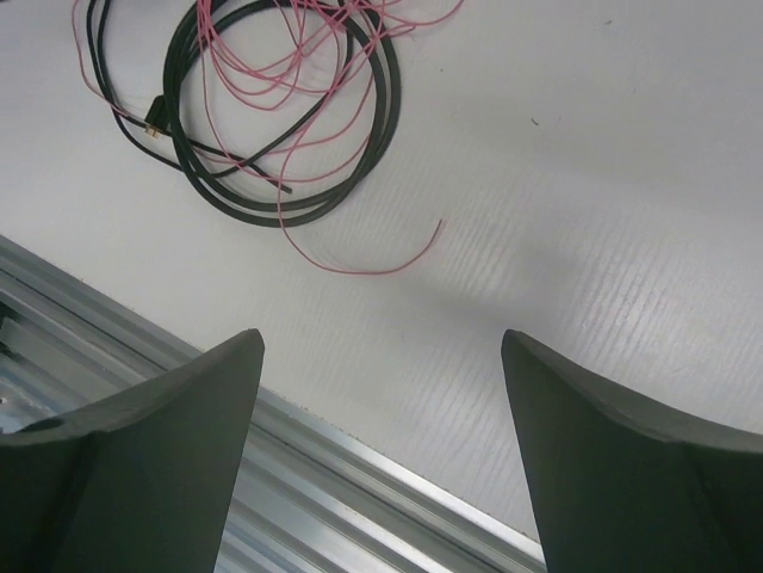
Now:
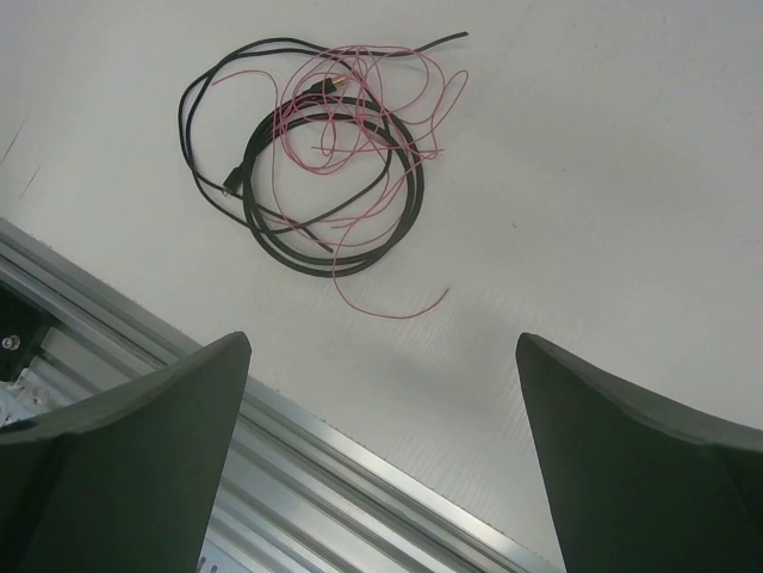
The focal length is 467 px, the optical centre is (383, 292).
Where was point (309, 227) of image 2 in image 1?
[257, 162]
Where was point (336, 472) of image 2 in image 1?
[326, 470]
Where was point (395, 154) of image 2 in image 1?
[356, 43]
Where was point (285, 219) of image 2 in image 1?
[228, 155]
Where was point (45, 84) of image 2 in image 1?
out of view
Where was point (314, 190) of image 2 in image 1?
[258, 111]
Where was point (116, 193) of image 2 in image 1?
[40, 152]
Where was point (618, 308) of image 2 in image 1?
[701, 229]
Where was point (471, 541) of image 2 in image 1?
[501, 553]
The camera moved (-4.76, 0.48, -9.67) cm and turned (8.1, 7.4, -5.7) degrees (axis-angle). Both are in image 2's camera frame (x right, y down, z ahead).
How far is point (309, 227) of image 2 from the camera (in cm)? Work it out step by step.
In image 1: (257, 162)
Lens distortion: small
Without the rotation = (257, 162) rotated by (-8.1, -7.4, 5.7) degrees = (205, 212)
Parallax in x = 205 − 309 = -104 px
Pixels from centre = 205 − 383 = -178 px
Depth = (focal length × move right − pixels from centre × move ahead) ÷ parallax = (467 × (-4.76) − (-178) × (-9.67)) ÷ (-104) = (-2222.92 − 1721.26) ÷ (-104) = -3944.18 ÷ (-104) = 37.9 cm
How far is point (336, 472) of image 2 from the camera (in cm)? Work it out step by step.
In image 1: (326, 470)
Lens distortion: small
Without the rotation = (326, 470) rotated by (-8.1, -7.4, 5.7) degrees = (234, 546)
Parallax in x = 234 − 336 = -102 px
Pixels from centre = 234 − 383 = -149 px
Depth = (focal length × move right − pixels from centre × move ahead) ÷ parallax = (467 × (-4.76) − (-149) × (-9.67)) ÷ (-102) = (-2222.92 − 1440.83) ÷ (-102) = -3663.75 ÷ (-102) = 35.9 cm
